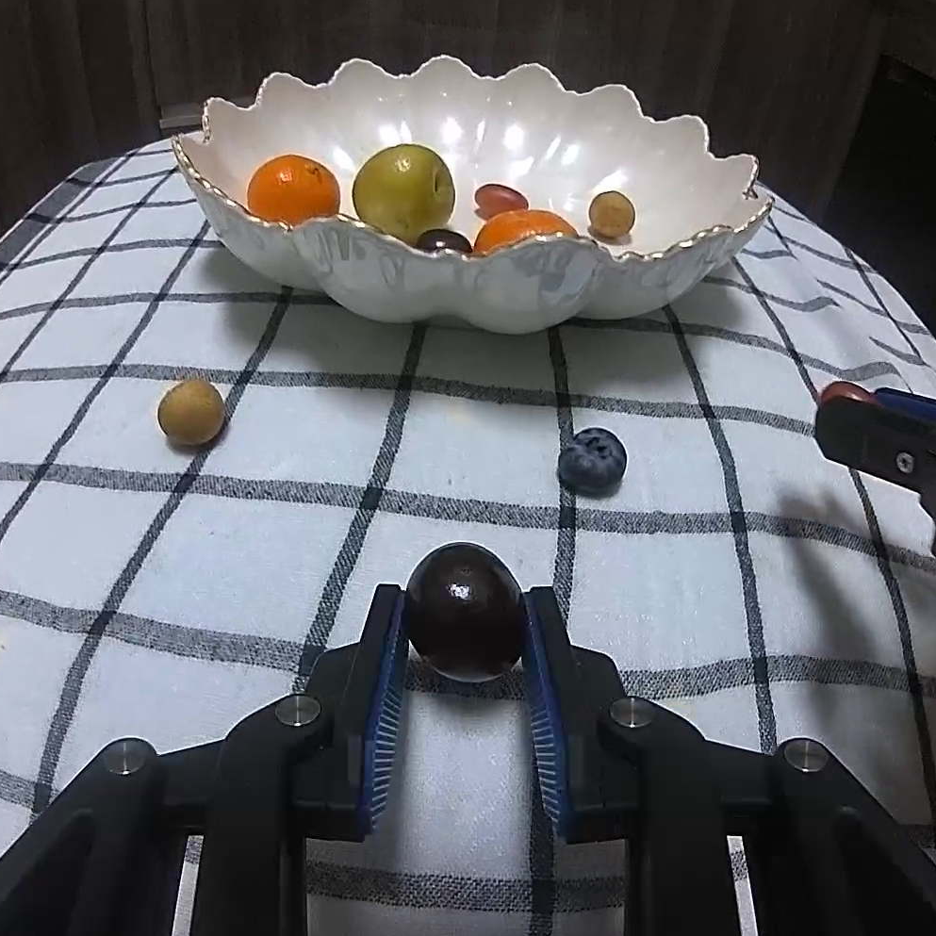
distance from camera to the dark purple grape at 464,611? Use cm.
Approx. 10.6cm
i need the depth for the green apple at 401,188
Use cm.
Approx. 23.5cm
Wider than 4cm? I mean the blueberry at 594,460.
No
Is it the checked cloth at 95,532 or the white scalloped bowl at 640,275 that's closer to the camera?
The checked cloth
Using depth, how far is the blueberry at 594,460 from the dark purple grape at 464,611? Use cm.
Approx. 8.5cm
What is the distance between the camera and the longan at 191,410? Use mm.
Approx. 173mm
